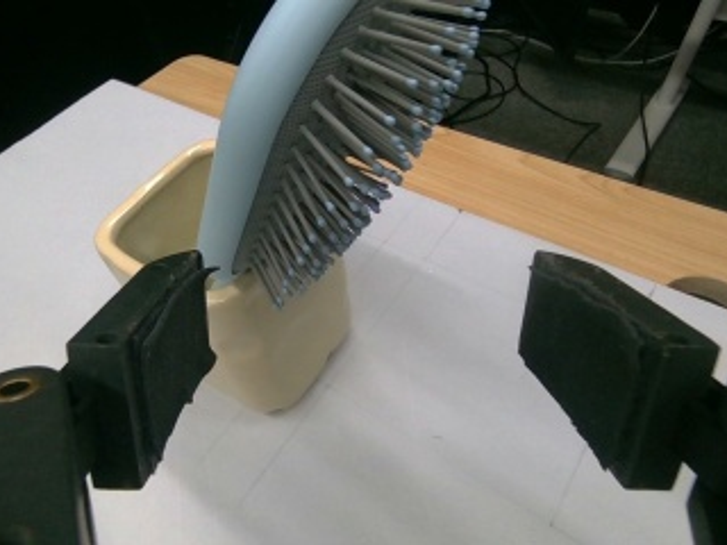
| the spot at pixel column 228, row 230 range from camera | 0.14 m |
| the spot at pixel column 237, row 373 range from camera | 0.21 m |
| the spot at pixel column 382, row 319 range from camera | 0.29 m |
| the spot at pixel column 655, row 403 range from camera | 0.07 m |
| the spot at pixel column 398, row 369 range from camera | 0.27 m |
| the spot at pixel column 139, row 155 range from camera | 0.41 m |
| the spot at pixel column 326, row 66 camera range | 0.10 m |
